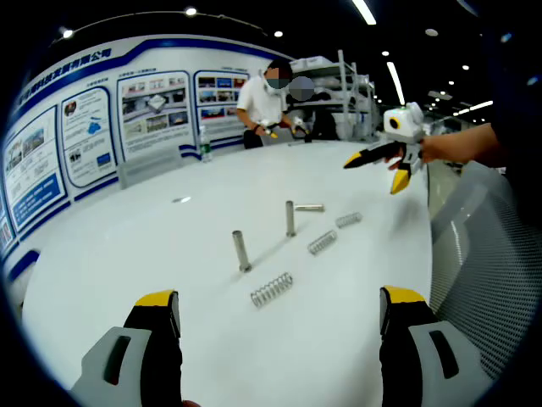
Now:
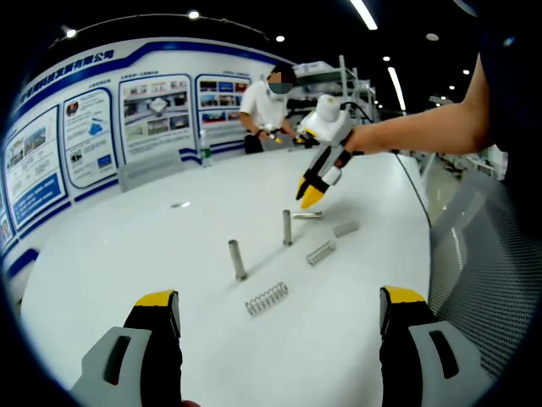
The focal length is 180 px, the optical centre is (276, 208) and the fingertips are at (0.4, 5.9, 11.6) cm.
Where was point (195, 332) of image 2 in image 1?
[197, 325]
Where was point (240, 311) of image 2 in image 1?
[245, 302]
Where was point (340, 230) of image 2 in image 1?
[342, 221]
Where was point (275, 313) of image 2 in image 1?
[279, 304]
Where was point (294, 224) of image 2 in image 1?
[296, 215]
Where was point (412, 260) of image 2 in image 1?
[413, 251]
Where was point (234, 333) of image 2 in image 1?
[238, 325]
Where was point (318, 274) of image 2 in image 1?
[320, 264]
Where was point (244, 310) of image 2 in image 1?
[249, 301]
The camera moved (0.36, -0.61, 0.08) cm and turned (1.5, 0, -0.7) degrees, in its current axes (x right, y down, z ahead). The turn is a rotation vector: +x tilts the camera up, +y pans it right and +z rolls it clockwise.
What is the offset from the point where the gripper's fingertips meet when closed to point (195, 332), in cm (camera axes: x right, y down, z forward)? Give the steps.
In image 1: (197, 325)
Lens distortion: too large to triangulate
Depth by eye ≈ 14.2 cm
Right of the camera ≈ -8.5 cm
Down from the camera ≈ 13.1 cm
From the fingertips = (right, down, depth) - fingertips = (-8.5, 13.1, 14.2) - (0.4, 5.9, 11.6) = (-8.9, 7.2, 2.6) cm
Is that point where the fingertips would close? no
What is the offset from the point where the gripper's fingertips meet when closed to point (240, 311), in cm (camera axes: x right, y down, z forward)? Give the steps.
In image 1: (245, 302)
Lens distortion: too large to triangulate
Depth by eye ≈ 17.3 cm
Right of the camera ≈ -3.9 cm
Down from the camera ≈ 11.4 cm
From the fingertips = (right, down, depth) - fingertips = (-3.9, 11.4, 17.3) - (0.4, 5.9, 11.6) = (-4.3, 5.5, 5.7) cm
Is that point where the fingertips would close? no
